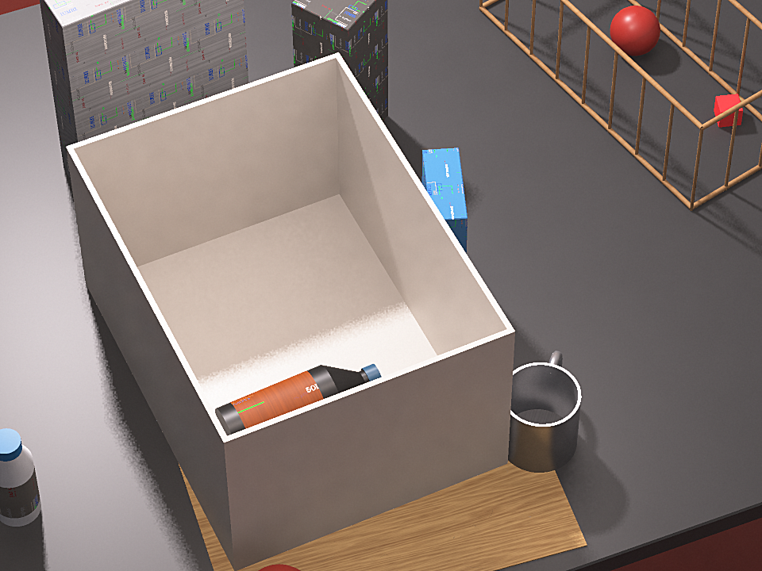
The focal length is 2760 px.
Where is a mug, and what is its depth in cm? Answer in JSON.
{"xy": [544, 415], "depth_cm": 281.3}
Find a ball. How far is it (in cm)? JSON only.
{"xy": [635, 30], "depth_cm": 308.8}
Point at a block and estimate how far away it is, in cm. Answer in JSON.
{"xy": [724, 106], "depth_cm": 304.8}
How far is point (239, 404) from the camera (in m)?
2.740
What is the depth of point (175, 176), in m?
2.855
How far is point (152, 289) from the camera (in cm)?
291.8
